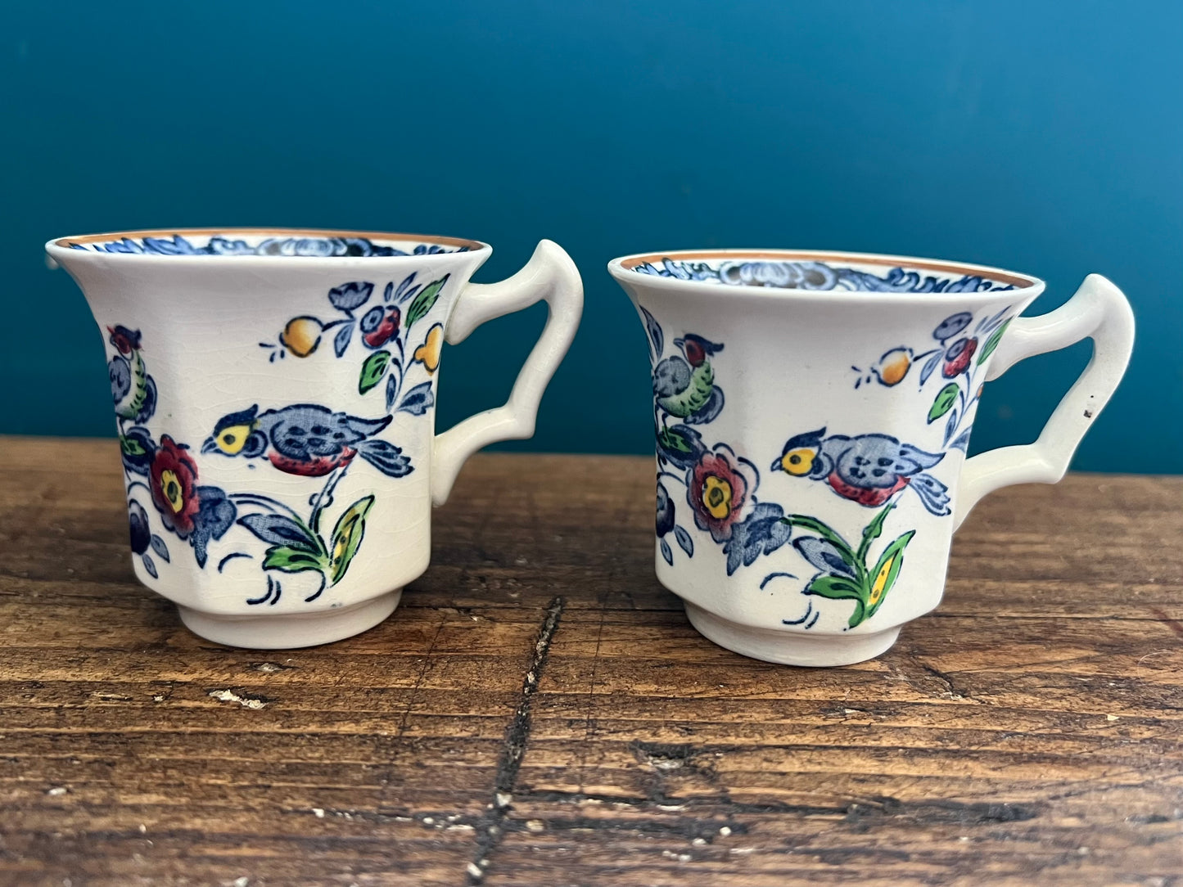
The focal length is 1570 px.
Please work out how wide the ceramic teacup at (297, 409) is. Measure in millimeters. My estimate is 82 mm.
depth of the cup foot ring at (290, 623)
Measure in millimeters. Approximately 256 mm.
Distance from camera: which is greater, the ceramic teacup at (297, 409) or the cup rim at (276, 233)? Farther: the cup rim
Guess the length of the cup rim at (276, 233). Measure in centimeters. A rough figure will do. I make the cup rim at (276, 233) about 7 cm.
